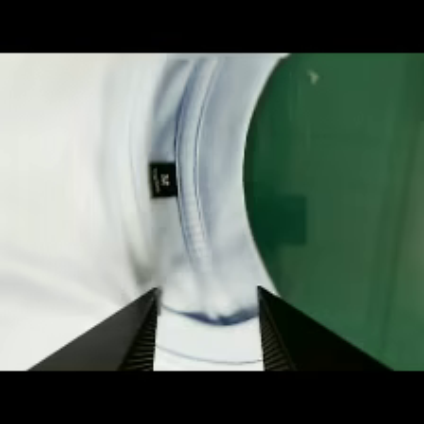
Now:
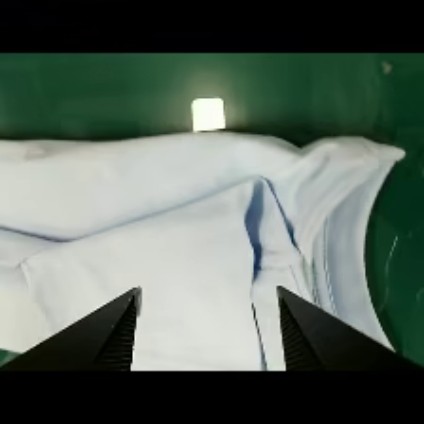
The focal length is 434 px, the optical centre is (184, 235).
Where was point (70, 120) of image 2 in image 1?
out of view
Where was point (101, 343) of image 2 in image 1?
on the gripper
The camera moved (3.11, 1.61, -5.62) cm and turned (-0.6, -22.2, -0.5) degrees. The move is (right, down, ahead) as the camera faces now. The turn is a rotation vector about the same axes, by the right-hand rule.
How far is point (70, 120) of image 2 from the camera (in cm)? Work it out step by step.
Match in image 1: out of view, so can't triangulate
Depth by eye ≈ 31.8 cm
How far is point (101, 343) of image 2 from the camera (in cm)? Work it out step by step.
Match in image 1: it moves with the camera, so can't triangulate
Depth by eye ≈ 12.4 cm
